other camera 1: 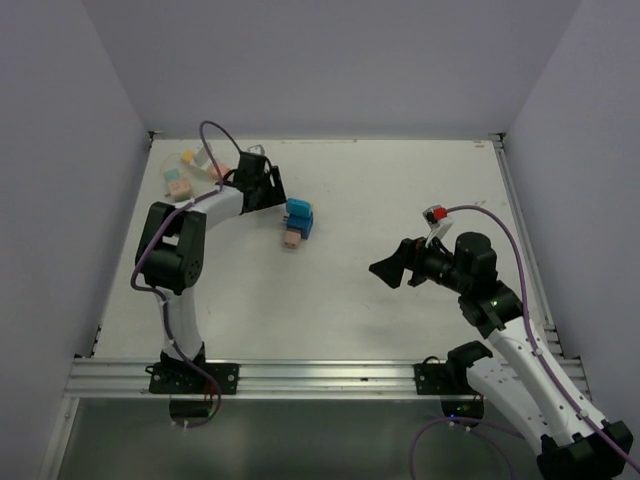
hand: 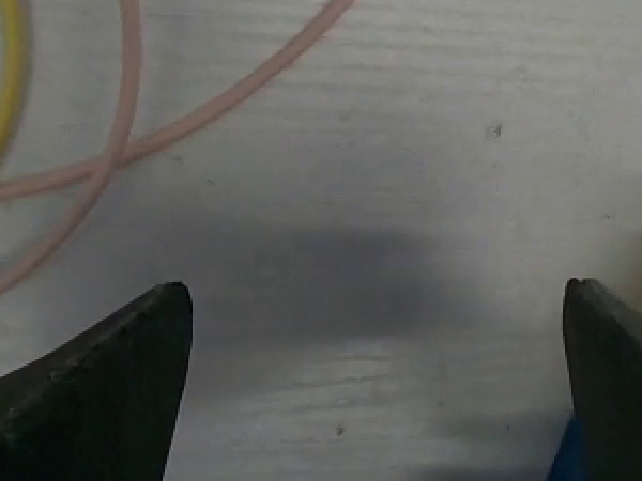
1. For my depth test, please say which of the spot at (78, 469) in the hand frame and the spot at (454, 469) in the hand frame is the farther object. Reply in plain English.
My answer is the spot at (454, 469) in the hand frame.
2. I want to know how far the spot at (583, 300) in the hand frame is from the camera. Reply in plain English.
It's 132 mm away.
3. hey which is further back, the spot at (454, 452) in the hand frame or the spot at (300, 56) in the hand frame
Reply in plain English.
Looks like the spot at (454, 452) in the hand frame.
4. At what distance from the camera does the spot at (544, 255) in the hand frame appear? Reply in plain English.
Looks like 184 mm.
